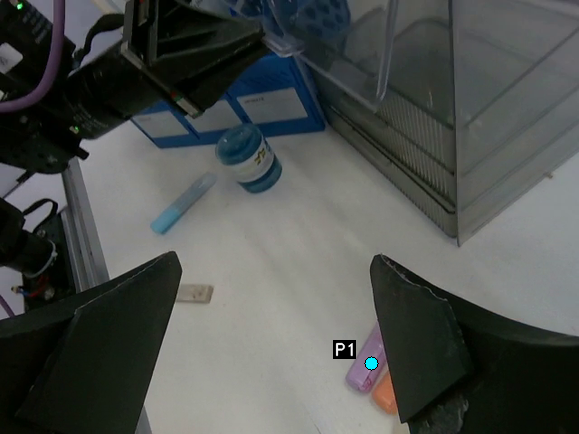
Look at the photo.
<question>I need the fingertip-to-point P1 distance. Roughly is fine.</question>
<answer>0.21 m</answer>
